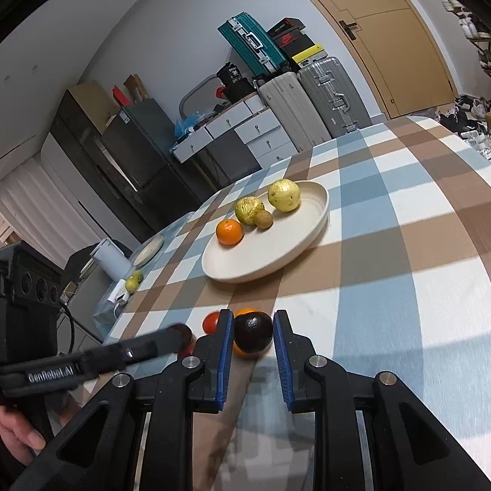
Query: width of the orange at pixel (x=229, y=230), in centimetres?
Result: about 4.2cm
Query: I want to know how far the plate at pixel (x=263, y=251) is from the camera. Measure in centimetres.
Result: about 30.5cm
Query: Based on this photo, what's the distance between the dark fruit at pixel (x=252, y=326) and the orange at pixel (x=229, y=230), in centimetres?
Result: about 24.4cm
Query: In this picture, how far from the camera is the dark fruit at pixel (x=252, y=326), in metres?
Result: about 0.121m
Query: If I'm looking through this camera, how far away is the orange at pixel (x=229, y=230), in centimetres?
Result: about 34.8cm
